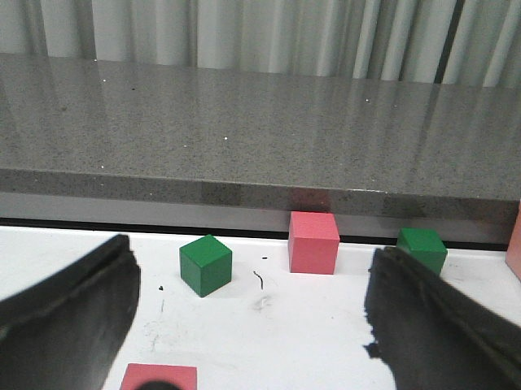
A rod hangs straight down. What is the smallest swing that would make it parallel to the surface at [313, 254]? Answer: 1°
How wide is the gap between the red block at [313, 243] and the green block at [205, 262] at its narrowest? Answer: 0.081 m
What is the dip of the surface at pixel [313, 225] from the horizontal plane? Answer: 1°
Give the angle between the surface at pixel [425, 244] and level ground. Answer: 2°
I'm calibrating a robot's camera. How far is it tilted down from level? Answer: 32°
